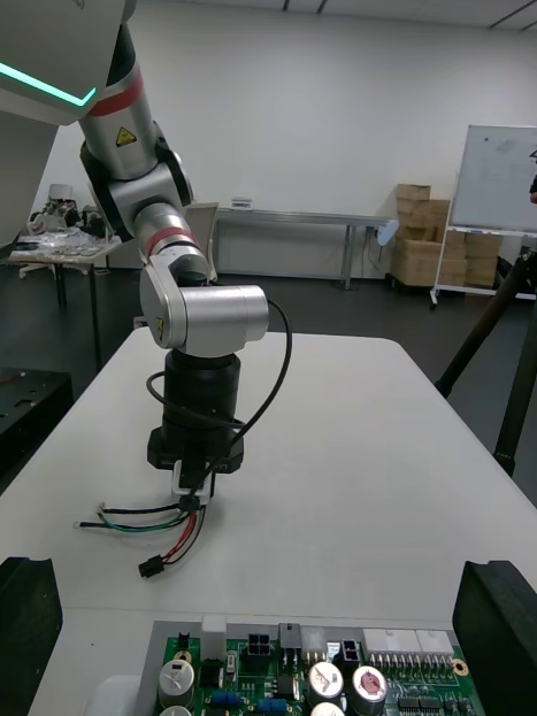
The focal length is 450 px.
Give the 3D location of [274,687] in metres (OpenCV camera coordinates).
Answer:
(0.003, 0.173, 0.235)

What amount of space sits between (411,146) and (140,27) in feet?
9.819

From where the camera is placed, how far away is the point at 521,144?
13.324ft

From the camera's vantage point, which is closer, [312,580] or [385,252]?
[312,580]

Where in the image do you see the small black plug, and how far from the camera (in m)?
(148,567), 0.463 m

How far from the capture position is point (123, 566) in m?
0.476

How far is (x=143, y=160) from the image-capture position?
0.587 metres

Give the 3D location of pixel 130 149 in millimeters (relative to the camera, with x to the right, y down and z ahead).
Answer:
(-175, -264, 566)

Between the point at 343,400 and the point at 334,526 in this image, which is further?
the point at 343,400

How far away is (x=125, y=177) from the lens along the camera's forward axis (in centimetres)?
59.5

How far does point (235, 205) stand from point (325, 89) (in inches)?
58.51

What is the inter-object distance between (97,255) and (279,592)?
2.396 metres

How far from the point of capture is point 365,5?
4.304 meters

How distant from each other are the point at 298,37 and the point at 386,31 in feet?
2.921

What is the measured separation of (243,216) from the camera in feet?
15.891

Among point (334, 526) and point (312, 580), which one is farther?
point (334, 526)

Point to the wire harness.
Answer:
[154,524]

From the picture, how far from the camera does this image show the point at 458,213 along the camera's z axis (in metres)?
4.339

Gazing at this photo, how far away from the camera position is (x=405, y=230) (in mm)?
4981
